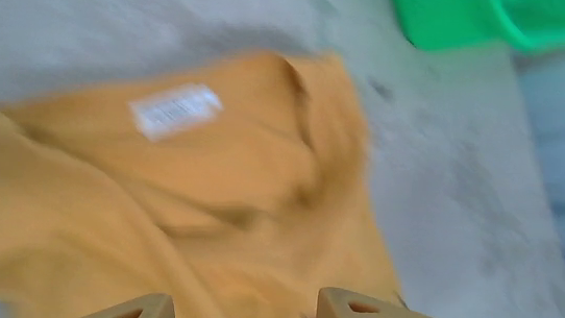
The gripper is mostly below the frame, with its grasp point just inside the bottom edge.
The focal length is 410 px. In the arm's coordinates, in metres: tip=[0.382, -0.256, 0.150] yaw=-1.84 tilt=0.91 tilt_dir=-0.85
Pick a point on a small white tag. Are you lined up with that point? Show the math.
Small white tag: pixel (176, 109)
Where the gripper would land if lowered vertically: (91, 286)
Offset right in the picture: about 0.034 m
Offset up in the picture: about 0.092 m
Picture right, in the arm's axes = (cos(yaw), sin(yaw)) = (cos(-1.84), sin(-1.84)) = (-0.266, -0.964)
Picture up, in the arm's axes = (-sin(yaw), cos(yaw)) = (0.964, -0.266)
Move = offset right * picture right + offset up * picture up = 0.034 * (-0.266, -0.964) + 0.092 * (0.964, -0.266) = (0.080, -0.057) m
Goal = tip + move = (0.382, -0.256) + (0.080, -0.057) = (0.462, -0.313) m
Distance to move = sqrt(0.080^2 + (-0.057)^2) = 0.098 m
Lined up (within 0.02 m)? 0.098 >= 0.02, so no
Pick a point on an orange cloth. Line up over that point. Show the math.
Orange cloth: pixel (66, 216)
Where the gripper would land if lowered vertically: (91, 286)
Offset right in the picture: about -0.016 m
Offset up in the picture: about 0.031 m
Picture right, in the arm's axes = (cos(yaw), sin(yaw)) = (cos(-1.84), sin(-1.84)) = (-0.266, -0.964)
Picture up, in the arm's axes = (-sin(yaw), cos(yaw)) = (0.964, -0.266)
Move = offset right * picture right + offset up * picture up = -0.016 * (-0.266, -0.964) + 0.031 * (0.964, -0.266) = (0.034, 0.007) m
Goal = tip + move = (0.382, -0.256) + (0.034, 0.007) = (0.416, -0.249) m
Distance to move = sqrt(0.034^2 + 0.007^2) = 0.035 m
Already lined up (within 0.02 m)? 0.035 >= 0.02, so no
